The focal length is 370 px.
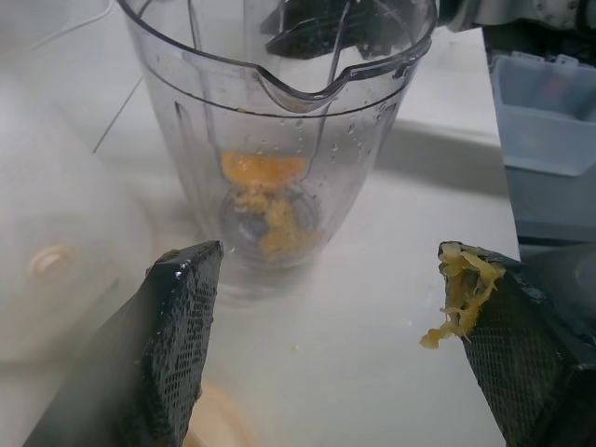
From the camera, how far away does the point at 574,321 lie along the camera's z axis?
0.207ft

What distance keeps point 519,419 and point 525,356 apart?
13 millimetres

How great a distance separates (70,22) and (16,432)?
468 millimetres

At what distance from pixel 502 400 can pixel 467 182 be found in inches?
11.47

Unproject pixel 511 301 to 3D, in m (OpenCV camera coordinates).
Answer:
(0.042, 0.015, 0.071)

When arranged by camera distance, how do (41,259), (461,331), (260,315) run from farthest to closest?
(260,315) → (41,259) → (461,331)

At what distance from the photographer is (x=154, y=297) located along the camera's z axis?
66 mm

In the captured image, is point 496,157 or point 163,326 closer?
point 163,326

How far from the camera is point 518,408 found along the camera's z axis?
6.8cm

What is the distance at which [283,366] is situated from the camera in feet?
0.783

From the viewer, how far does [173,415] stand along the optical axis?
6.4cm

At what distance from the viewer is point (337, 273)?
277 millimetres

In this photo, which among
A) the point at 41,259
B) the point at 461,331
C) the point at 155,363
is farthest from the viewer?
the point at 41,259

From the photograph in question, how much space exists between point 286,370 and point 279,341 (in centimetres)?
2.0

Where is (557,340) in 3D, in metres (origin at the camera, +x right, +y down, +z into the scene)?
(0.043, 0.019, 0.060)

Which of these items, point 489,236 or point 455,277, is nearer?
point 455,277

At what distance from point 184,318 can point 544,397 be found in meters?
0.065

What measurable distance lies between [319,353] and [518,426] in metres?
0.184

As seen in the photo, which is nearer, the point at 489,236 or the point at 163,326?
the point at 163,326

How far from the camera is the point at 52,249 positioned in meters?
0.189

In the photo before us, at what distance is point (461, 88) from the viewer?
0.411m

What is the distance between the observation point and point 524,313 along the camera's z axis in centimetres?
6.7

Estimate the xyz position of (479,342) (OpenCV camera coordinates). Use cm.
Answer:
(4.2, 2.7, 8.3)
